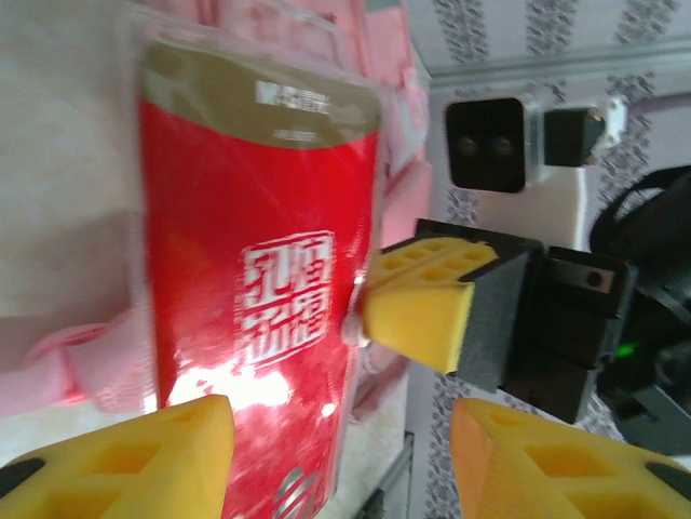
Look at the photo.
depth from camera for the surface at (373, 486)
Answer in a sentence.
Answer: The surface at (373, 486) has a depth from the camera of 25.3 in.
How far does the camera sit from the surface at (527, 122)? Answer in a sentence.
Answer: Seen from the camera, the surface at (527, 122) lies at a depth of 6.7 in.
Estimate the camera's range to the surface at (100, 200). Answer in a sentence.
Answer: The distance between the lens and the surface at (100, 200) is 8.2 in.
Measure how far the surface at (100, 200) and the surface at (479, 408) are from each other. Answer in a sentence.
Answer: A string stretched from the surface at (100, 200) to the surface at (479, 408) would measure 7.9 in.
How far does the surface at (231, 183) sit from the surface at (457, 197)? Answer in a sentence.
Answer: The distance from the surface at (457, 197) to the surface at (231, 183) is 31.6 in.
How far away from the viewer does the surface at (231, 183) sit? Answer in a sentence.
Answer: The depth of the surface at (231, 183) is 4.0 in.
